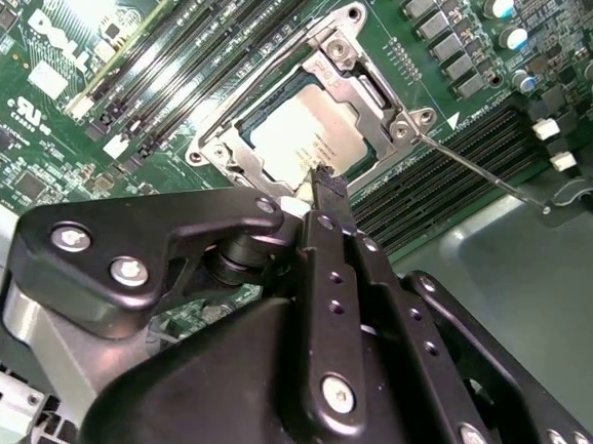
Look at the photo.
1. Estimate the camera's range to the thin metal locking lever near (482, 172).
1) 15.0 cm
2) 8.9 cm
1
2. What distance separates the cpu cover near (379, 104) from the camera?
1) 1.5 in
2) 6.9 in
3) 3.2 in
2
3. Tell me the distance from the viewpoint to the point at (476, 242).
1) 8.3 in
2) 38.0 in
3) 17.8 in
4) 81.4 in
1
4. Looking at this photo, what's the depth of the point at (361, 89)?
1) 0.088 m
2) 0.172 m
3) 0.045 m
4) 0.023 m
2
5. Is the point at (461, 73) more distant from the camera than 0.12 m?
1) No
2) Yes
2
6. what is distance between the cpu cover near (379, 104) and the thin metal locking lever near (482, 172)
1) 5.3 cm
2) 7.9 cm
1
